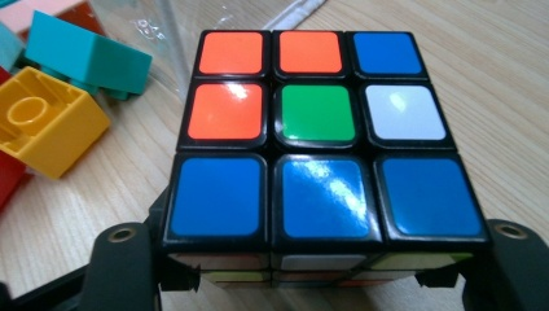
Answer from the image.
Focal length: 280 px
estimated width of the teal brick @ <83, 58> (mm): 22
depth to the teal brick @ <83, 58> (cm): 10.4
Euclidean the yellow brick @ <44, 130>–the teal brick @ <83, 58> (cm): 3.0
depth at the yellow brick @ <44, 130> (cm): 9.6
